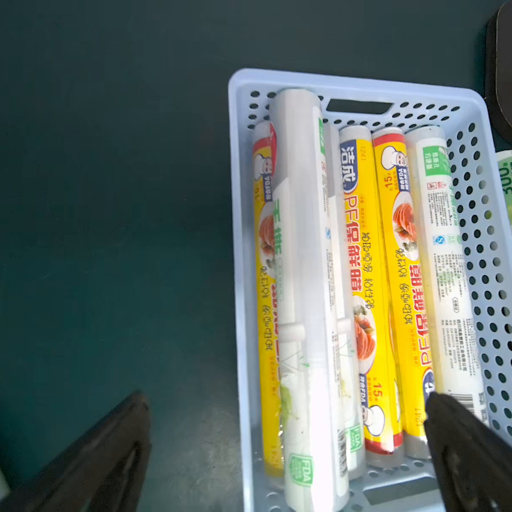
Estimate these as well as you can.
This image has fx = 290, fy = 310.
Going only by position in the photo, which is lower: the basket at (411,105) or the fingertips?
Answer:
In the photo, the fingertips appear lower than the basket at (411,105).
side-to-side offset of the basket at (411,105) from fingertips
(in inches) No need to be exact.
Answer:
Looks like 5 in to the right.
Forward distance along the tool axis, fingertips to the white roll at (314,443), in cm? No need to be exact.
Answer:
Around 6 cm forward.
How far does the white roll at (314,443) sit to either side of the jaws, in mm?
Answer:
Looks like 15 mm to the right.
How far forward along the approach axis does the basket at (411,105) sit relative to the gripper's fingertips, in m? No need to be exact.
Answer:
Roughly 0.25 m.
